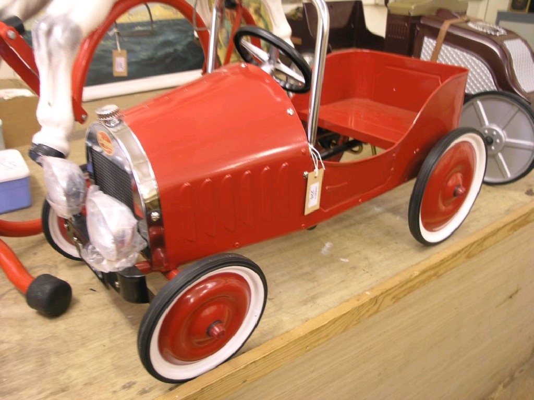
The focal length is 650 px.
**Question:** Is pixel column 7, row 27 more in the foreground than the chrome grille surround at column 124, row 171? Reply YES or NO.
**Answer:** NO

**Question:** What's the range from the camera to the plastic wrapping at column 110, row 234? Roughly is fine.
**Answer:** ~86 centimeters

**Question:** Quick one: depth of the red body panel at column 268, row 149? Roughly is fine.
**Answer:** ~98 centimeters

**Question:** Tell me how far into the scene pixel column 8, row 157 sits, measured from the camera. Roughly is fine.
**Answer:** ~135 centimeters

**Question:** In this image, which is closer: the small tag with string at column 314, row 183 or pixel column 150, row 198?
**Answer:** pixel column 150, row 198

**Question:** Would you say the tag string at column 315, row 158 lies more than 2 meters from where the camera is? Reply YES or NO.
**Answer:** NO

